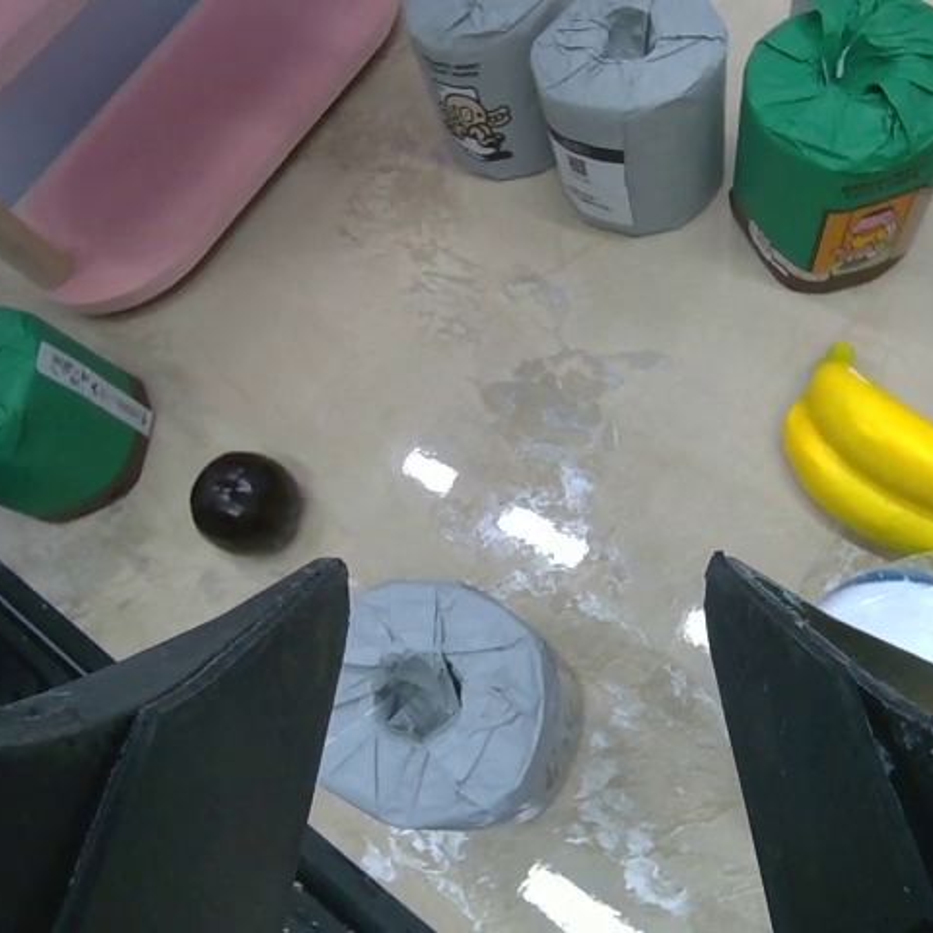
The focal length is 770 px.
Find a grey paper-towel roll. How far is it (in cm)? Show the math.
Location: (628, 72)
Edges: (547, 117), (722, 117)
Size in pixels = 722 − 547 = 175 px
Physical size ≈ 10.1 cm
Depth = focal length × physical size ÷ size in pixels = 770 × 10.1 ÷ 175 = 44.4 cm
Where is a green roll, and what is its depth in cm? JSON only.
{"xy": [16, 418], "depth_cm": 42.8}
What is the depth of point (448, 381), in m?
0.498
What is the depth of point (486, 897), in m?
0.384
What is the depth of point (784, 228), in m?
0.429
